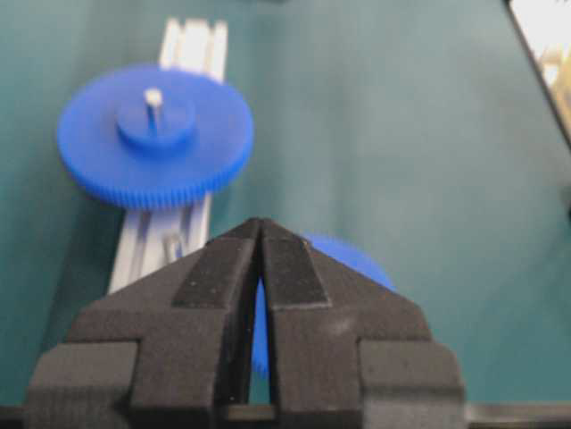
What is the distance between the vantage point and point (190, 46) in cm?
61.4

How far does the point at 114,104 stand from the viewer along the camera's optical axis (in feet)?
1.53

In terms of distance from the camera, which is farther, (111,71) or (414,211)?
(111,71)

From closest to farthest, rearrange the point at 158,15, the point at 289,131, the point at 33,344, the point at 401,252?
the point at 33,344 < the point at 401,252 < the point at 289,131 < the point at 158,15

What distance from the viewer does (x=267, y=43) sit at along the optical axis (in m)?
0.64

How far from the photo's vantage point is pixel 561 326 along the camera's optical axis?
0.42 m

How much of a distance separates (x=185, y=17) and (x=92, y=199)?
298 millimetres

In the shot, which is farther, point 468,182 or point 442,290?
point 468,182

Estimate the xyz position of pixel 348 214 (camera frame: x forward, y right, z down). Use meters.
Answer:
(0.478, 0.062, 0.003)

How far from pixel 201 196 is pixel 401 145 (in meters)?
0.22

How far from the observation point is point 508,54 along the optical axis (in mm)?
675

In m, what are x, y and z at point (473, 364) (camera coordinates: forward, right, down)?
(0.396, 0.139, 0.107)

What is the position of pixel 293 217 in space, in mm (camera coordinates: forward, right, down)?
(470, 16, 6)

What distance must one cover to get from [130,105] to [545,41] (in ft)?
1.76

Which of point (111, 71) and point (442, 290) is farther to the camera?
point (111, 71)

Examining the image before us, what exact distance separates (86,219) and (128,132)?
0.08m

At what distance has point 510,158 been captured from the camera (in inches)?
21.32

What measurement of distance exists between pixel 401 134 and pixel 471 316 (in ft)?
0.67

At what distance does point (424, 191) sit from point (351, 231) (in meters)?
0.09

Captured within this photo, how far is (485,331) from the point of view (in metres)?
0.41

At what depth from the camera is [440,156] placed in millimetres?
535

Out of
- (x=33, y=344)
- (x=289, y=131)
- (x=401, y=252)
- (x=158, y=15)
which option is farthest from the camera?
(x=158, y=15)

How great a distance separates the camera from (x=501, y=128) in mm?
573
